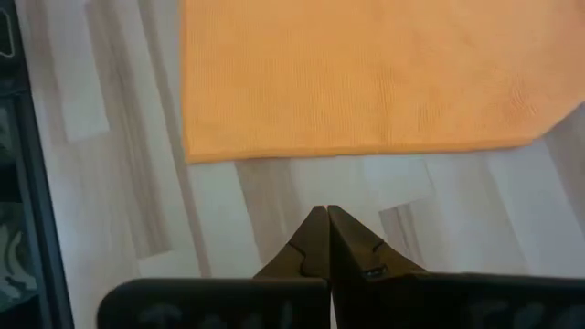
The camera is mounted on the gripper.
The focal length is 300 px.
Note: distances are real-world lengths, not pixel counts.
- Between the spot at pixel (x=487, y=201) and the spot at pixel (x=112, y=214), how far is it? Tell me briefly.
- 0.273 m
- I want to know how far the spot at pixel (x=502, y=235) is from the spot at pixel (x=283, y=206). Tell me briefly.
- Estimated: 0.155 m.
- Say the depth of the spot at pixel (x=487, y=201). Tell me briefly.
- 0.209 m, roughly.
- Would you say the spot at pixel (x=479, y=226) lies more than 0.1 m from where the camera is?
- yes
